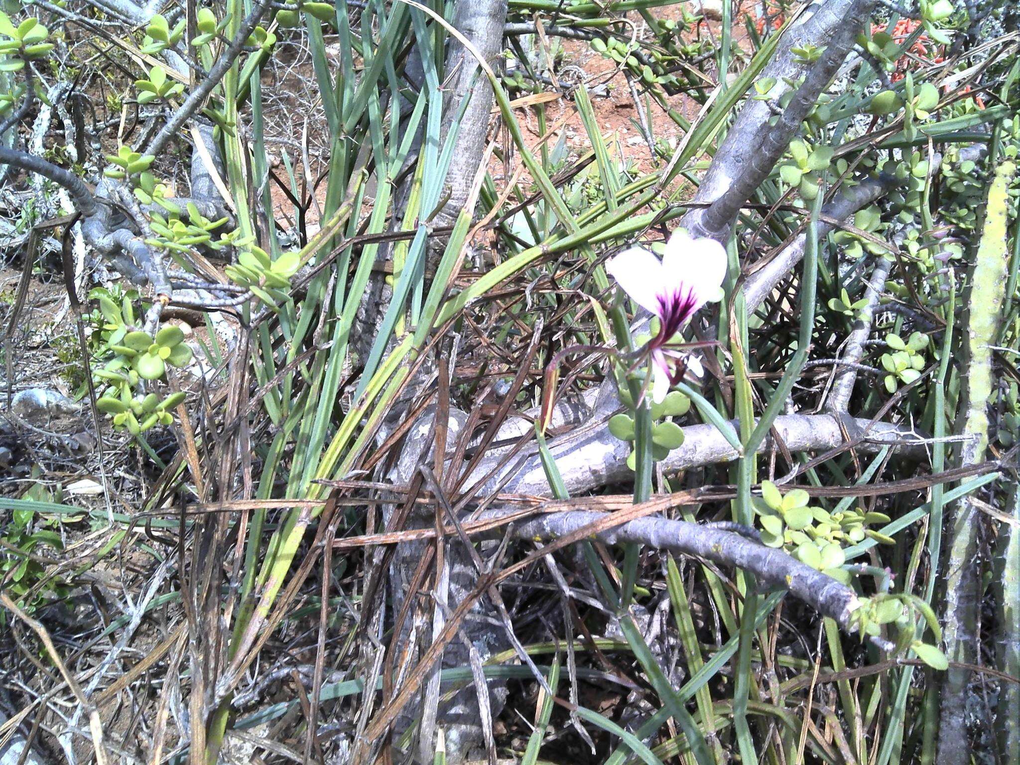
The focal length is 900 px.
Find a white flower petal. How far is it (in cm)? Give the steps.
Position in the image: (695, 264)
Edges: (669, 238), (718, 289)
Apparent size = √((718 − 669)² + (289 − 238)²) = 71 px
Actual size ≈ 2.2 cm
Distance = focal length × actual size / apparent size = 900 × 2.2 / 71 = 27.9 cm
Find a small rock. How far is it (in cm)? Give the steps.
Position in the image: (42, 403)
Edges: (10, 402), (80, 405)
Apparent size = √((80 − 10)² + (405 − 402)²) = 70 px
Actual size ≈ 5.9 cm
Distance = focal length × actual size / apparent size = 900 × 5.9 / 70 = 75.9 cm
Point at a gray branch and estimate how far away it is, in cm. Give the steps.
Position in the image: (694, 451)
Edges: (467, 481), (914, 433)
Apparent size = √((914 − 467)² + (481 − 433)²) = 450 px
Actual size ≈ 19.8 cm
Distance = focal length × actual size / apparent size = 900 × 19.8 / 450 = 39.6 cm
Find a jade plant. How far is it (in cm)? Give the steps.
Position in the image: (903, 359)
Edges: (889, 392), (916, 332)
Apparent size = √((916 − 889)² + (392 − 332)²) = 66 px
Actual size ≈ 3.0 cm
Distance = focal length × actual size / apparent size = 900 × 3.0 / 66 = 40.9 cm
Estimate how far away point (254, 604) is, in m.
0.393
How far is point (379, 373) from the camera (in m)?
0.402
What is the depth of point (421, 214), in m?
0.417
